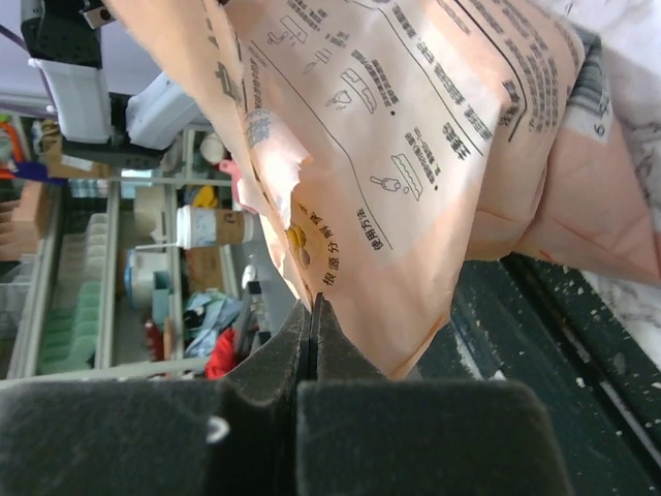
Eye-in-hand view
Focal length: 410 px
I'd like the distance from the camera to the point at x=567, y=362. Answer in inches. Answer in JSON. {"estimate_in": 8.3}
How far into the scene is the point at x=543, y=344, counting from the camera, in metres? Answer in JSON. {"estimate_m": 0.224}
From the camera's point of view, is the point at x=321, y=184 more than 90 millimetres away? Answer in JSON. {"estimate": true}
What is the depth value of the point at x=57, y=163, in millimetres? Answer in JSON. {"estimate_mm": 2295}
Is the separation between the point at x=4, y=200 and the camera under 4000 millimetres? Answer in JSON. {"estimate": true}
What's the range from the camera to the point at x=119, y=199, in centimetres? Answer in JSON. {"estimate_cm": 275.6}
